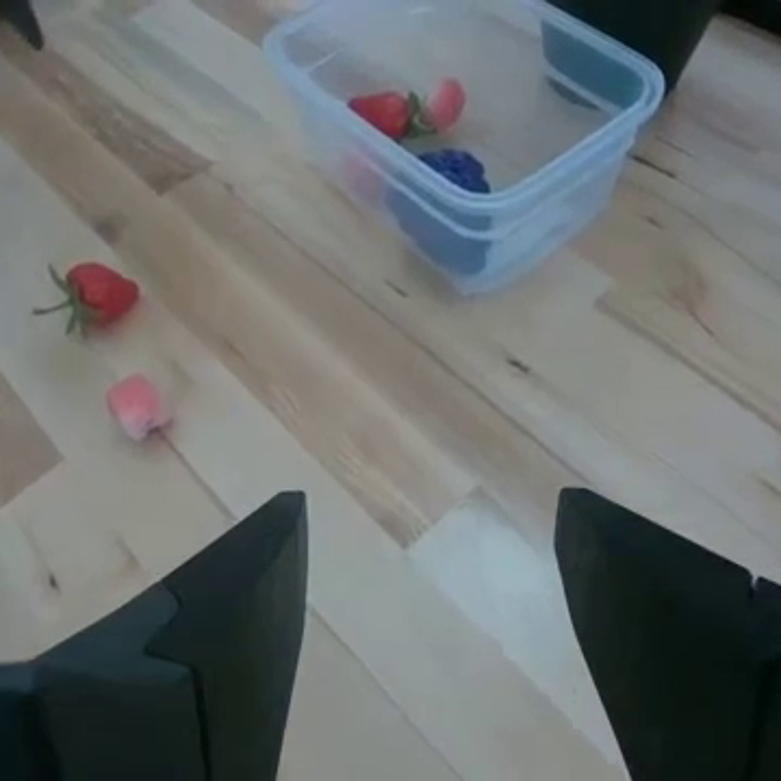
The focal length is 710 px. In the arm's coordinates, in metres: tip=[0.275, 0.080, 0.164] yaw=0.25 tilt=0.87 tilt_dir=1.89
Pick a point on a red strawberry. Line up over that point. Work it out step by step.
Red strawberry: pixel (100, 291)
Spot straight below the gripper: (436, 677)
Gap right in the picture ≈ -0.161 m
Gap up in the picture ≈ 0.182 m
Picture right, in the arm's axes = (cos(yaw), sin(yaw)) = (cos(0.25), sin(0.25)) = (0.969, 0.247)
Picture up, in the arm's axes = (-sin(yaw), cos(yaw)) = (-0.247, 0.969)
Move = gap right × picture right + gap up × picture up = -0.161 × (0.969, 0.247) + 0.182 × (-0.247, 0.969) = (-0.201, 0.137) m
New position = tip + move = (0.275, 0.080) + (-0.201, 0.137) = (0.074, 0.217) m
Distance to move = √((-0.201)² + 0.137²) = 0.243 m
Already lined up (within 0.02 m)? 0.243 ≥ 0.02, so no
